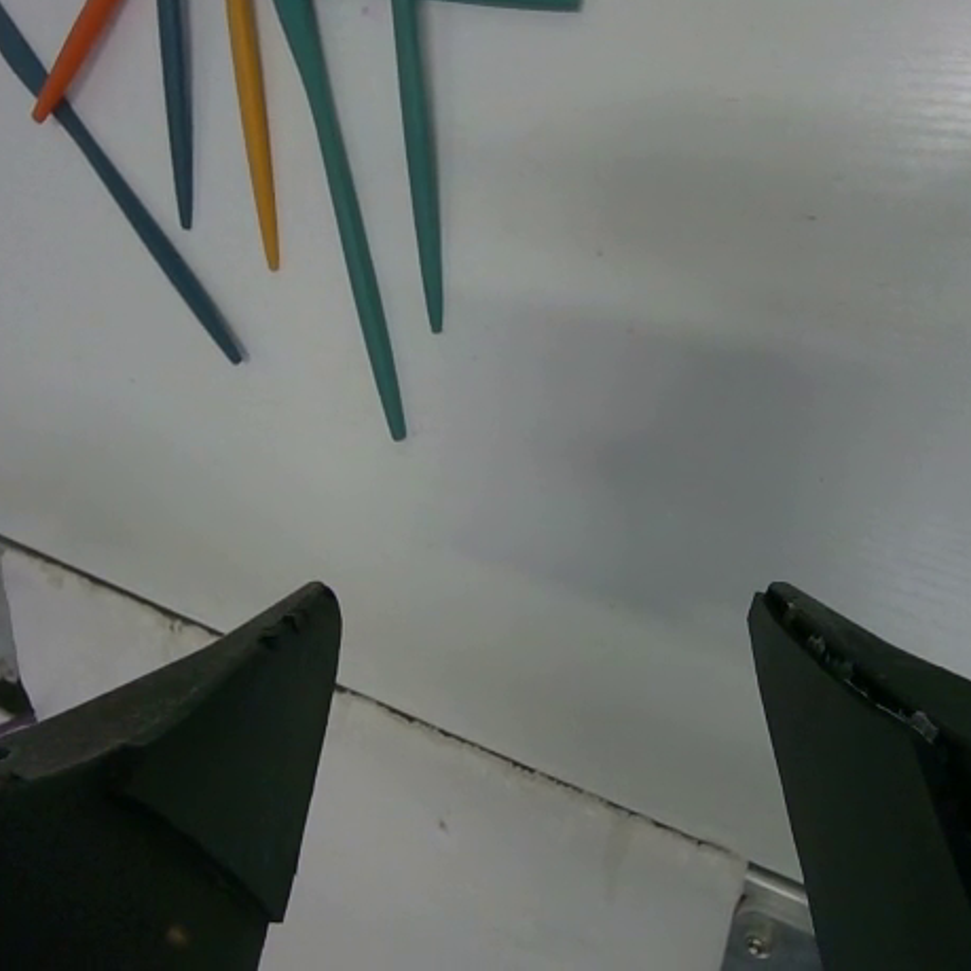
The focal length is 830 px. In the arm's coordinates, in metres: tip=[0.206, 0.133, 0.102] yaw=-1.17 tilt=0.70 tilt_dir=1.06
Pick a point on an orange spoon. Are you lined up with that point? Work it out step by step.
Orange spoon: pixel (92, 9)
Going straight down, the gripper lands at: (728, 439)
Gap right in the picture ≈ -0.238 m
Gap up in the picture ≈ 0.137 m
Picture right, in the arm's axes = (cos(yaw), sin(yaw)) = (cos(-1.17), sin(-1.17)) = (0.390, -0.921)
Picture up, in the arm's axes = (-sin(yaw), cos(yaw)) = (0.921, 0.390)
Move = gap right × picture right + gap up × picture up = -0.238 × (0.390, -0.921) + 0.137 × (0.921, 0.390) = (0.033, 0.273) m
Goal = tip + move = (0.206, 0.133) + (0.033, 0.273) = (0.239, 0.406) m
Distance to move = √(0.033² + 0.273²) = 0.275 m
Lined up (within 0.02 m)? 0.275 ≥ 0.02, so no
